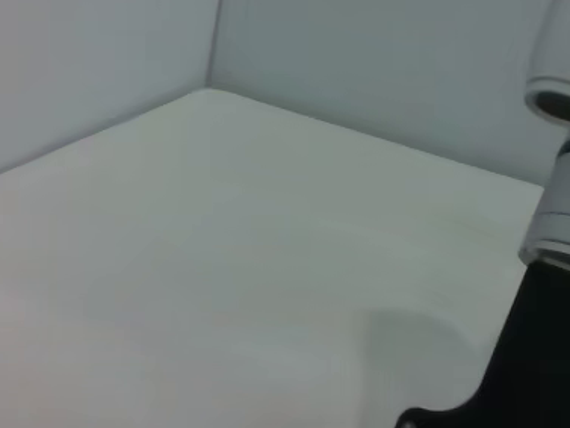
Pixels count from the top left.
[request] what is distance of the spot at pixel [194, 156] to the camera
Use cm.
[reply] The spot at pixel [194, 156] sits about 76.8 cm away.
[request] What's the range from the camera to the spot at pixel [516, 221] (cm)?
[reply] Estimated at 78.4 cm.
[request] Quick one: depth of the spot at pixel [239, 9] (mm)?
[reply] Maybe 930 mm.
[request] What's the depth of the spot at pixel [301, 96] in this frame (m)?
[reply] About 0.938 m.
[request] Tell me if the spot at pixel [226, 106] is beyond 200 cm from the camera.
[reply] no
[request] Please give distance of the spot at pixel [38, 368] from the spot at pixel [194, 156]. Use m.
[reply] Somewhere around 0.333 m.
